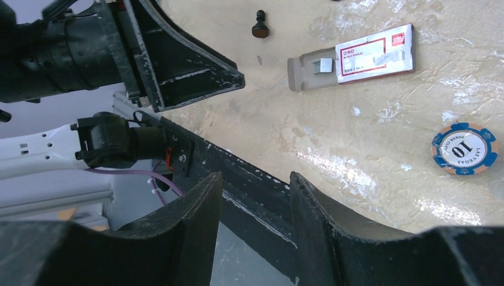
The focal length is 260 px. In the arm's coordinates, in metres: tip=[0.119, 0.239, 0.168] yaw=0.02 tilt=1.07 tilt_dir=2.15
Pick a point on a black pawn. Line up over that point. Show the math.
Black pawn: pixel (260, 29)
Spot straight below the gripper: (363, 175)
Offset right in the image ≈ -0.111 m
Offset up in the image ≈ 0.174 m
Image right, in the arm's axes = (cos(yaw), sin(yaw)) = (cos(0.02), sin(0.02)) = (1.000, 0.020)
Image up, in the arm's axes = (-sin(yaw), cos(yaw)) = (-0.020, 1.000)
Move = offset right × image right + offset up × image up = -0.111 × (1.000, 0.020) + 0.174 × (-0.020, 1.000) = (-0.114, 0.172) m
Target = tip + move = (0.119, 0.239) + (-0.114, 0.172) = (0.005, 0.411) m
Length of the move = √((-0.114)² + 0.172²) = 0.206 m
Lined up already (within 0.02 m)? 0.206 ≥ 0.02, so no
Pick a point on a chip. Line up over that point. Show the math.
Chip: pixel (464, 143)
Spot straight below the gripper: (363, 175)
Offset right in the image ≈ 0.084 m
Offset up in the image ≈ 0.029 m
Image right, in the arm's axes = (cos(yaw), sin(yaw)) = (cos(0.02), sin(0.02)) = (1.000, 0.020)
Image up, in the arm's axes = (-sin(yaw), cos(yaw)) = (-0.020, 1.000)
Move = offset right × image right + offset up × image up = 0.084 × (1.000, 0.020) + 0.029 × (-0.020, 1.000) = (0.083, 0.031) m
Target = tip + move = (0.119, 0.239) + (0.083, 0.031) = (0.202, 0.270) m
Length of the move = √(0.083² + 0.031²) = 0.089 m
Lined up already (within 0.02 m)? 0.089 ≥ 0.02, so no
